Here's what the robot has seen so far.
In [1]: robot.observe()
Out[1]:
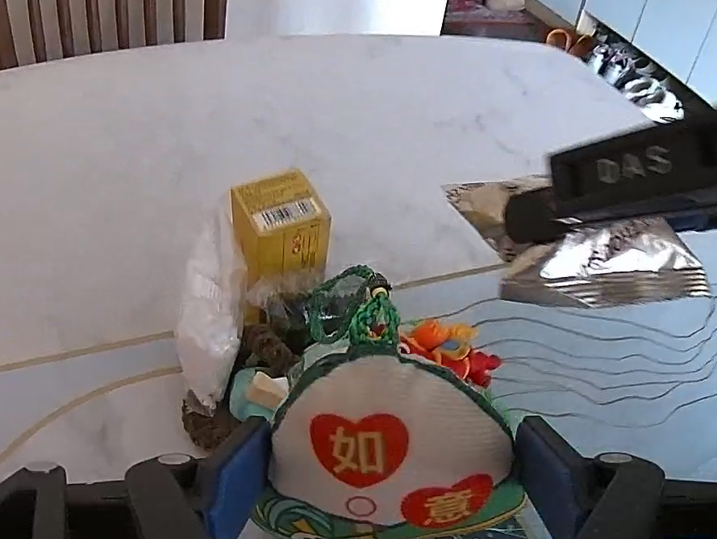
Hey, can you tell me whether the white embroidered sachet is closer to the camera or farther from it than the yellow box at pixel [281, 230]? closer
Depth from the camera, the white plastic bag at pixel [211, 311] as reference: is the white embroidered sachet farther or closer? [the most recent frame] closer
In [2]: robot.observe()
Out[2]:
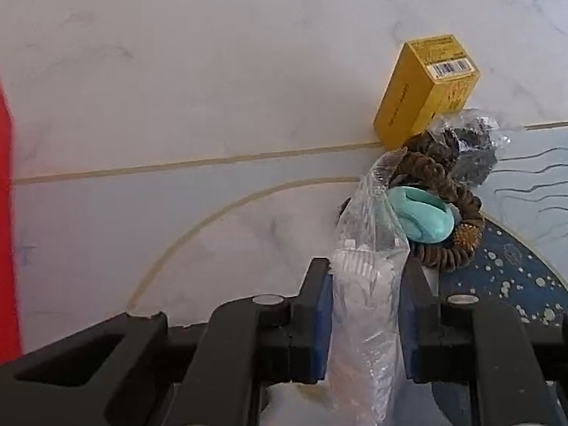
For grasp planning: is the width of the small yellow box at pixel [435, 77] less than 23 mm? nope
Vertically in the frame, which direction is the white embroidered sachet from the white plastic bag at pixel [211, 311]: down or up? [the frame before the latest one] down
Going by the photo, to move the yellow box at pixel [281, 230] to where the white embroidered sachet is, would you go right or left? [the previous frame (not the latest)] right
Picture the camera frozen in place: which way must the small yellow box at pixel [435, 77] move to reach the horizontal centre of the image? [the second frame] left
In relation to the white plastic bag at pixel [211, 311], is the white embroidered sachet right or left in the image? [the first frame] right
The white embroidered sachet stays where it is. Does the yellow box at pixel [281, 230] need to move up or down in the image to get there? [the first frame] down
